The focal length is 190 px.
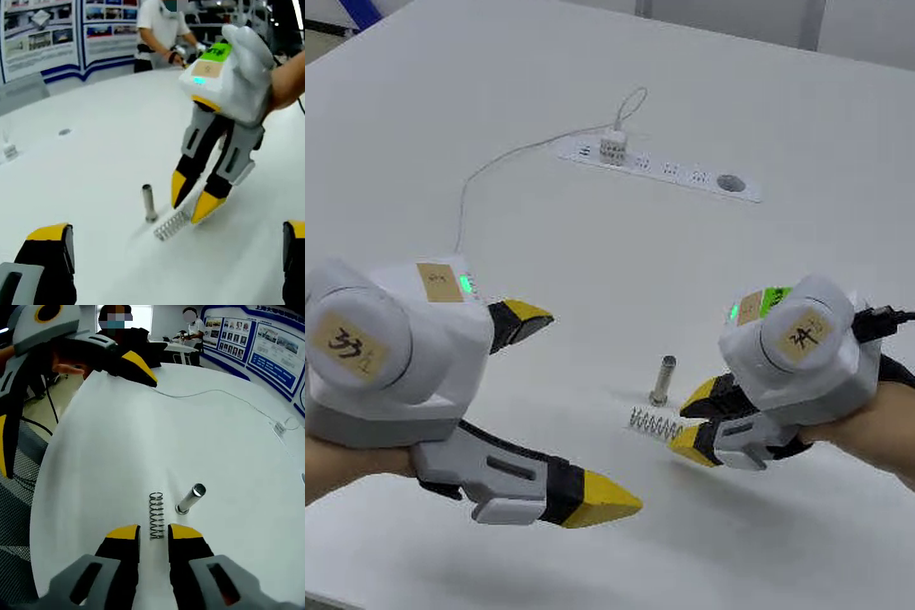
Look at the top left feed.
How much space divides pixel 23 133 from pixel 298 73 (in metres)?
0.694

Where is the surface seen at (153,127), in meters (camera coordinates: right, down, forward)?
(0.003, -0.062, 0.477)

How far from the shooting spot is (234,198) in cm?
25.6

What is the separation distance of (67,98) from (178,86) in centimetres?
53.8

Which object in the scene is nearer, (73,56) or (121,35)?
(73,56)

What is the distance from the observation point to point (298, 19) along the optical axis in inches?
114.08

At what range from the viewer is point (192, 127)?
0.697 feet

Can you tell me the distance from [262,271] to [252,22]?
10.186ft

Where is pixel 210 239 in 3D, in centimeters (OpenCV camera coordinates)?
(6.7, 10.6, 20.6)

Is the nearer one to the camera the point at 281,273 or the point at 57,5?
the point at 281,273

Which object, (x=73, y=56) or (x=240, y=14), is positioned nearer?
(x=240, y=14)

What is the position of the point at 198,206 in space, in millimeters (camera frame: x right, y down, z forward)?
(49, 59, 199)

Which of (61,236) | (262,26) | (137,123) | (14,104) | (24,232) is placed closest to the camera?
(61,236)

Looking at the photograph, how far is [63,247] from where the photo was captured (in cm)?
7.9

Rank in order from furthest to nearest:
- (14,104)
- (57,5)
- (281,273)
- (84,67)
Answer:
(84,67), (57,5), (14,104), (281,273)

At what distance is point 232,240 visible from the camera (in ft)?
0.648

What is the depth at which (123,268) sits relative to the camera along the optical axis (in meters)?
0.183

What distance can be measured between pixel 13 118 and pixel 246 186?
2.932 ft

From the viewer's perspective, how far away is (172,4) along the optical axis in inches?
43.11

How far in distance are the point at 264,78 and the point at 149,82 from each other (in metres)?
0.937

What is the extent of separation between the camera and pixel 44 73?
1747 mm

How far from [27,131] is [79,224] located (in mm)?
456

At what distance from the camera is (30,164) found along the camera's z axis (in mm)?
367
